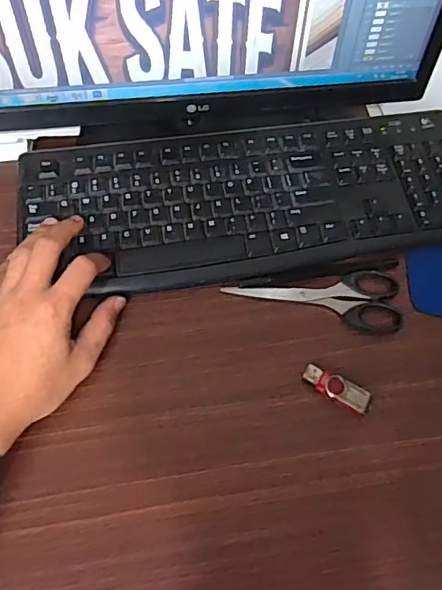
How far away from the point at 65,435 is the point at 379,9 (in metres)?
0.410

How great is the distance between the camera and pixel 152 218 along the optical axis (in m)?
0.466

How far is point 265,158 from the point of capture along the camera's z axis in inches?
19.48

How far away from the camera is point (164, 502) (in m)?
0.392

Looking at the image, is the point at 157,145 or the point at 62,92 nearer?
the point at 62,92

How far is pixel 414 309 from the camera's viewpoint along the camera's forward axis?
1.517 ft

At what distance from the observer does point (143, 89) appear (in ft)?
1.389

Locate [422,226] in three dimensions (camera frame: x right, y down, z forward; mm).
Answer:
(189, -65, 479)

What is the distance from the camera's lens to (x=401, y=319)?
457 millimetres

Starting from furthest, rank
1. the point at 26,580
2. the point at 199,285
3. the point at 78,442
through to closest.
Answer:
the point at 199,285 → the point at 78,442 → the point at 26,580

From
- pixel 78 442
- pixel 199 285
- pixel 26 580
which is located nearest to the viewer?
pixel 26 580

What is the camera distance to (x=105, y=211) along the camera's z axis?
46.4 cm

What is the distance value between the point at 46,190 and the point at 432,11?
0.371m

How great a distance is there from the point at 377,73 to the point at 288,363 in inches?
10.55

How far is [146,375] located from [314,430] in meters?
0.136

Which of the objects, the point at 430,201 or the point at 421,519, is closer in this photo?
the point at 421,519

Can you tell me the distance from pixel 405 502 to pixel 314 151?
1.006 feet

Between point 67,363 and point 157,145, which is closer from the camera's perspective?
point 67,363

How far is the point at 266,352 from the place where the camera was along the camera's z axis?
1.431 feet

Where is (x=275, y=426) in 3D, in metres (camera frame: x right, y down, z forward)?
(0.041, 0.095, 0.412)

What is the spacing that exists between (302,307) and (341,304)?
35 mm

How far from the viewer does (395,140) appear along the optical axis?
0.510 meters

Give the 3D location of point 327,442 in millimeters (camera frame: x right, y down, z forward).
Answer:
(80, 107, 413)
